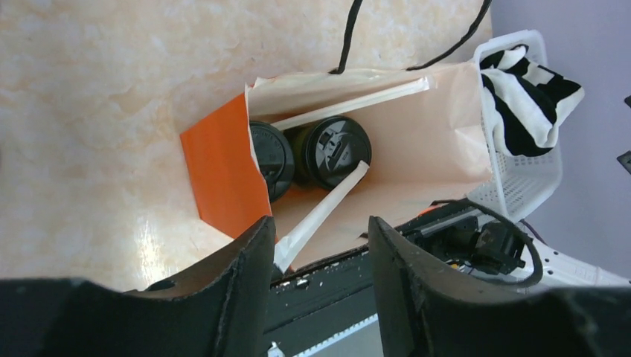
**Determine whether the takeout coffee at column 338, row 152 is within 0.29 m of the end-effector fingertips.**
Yep.

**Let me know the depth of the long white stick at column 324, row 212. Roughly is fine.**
0.23 m.

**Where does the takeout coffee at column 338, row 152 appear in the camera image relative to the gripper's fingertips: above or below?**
Above.

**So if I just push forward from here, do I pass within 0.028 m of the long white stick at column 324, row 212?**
Nope.

